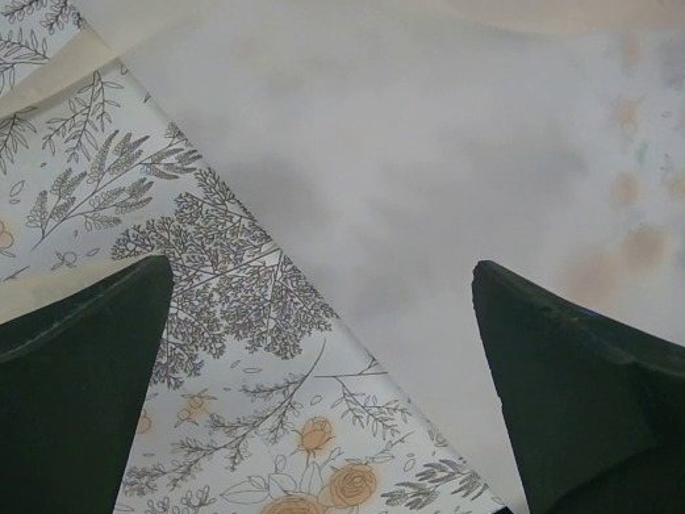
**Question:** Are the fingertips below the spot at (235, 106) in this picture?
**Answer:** Yes.

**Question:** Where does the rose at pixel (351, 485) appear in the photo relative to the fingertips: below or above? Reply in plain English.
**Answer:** In the photo, the rose at pixel (351, 485) is below the fingertips.

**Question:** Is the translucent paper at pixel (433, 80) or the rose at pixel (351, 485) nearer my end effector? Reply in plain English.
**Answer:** The hand is nearer to either the translucent paper at pixel (433, 80) or the rose at pixel (351, 485), and that one is the translucent paper.

